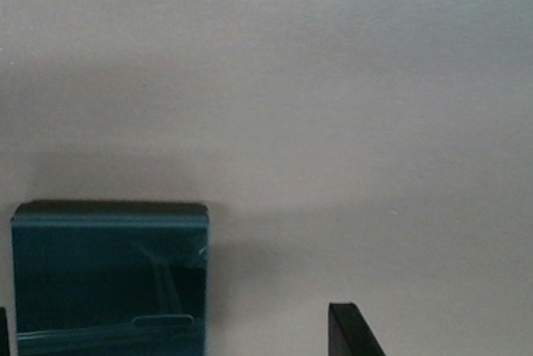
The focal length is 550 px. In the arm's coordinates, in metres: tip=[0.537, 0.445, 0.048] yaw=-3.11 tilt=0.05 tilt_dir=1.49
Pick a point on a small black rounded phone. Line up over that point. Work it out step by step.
Small black rounded phone: at (110, 310)
Going straight down, the gripper lands at: (173, 272)
Offset right in the image ≈ -0.022 m
Offset up in the image ≈ -0.014 m
Image right, in the arm's axes = (cos(yaw), sin(yaw)) = (cos(-3.11), sin(-3.11)) = (-1.000, -0.032)
Image up, in the arm's axes = (-sin(yaw), cos(yaw)) = (0.032, -1.000)
Move = offset right × image right + offset up × image up = -0.022 × (-1.000, -0.032) + (-0.014) × (0.032, -1.000) = (0.022, 0.015) m
Target = tip + move = (0.537, 0.445) + (0.022, 0.015) = (0.559, 0.460) m
Length of the move = √(0.022² + 0.015²) = 0.027 m
Lined up to begin with (within 0.02 m)? 0.027 ≥ 0.02, so no
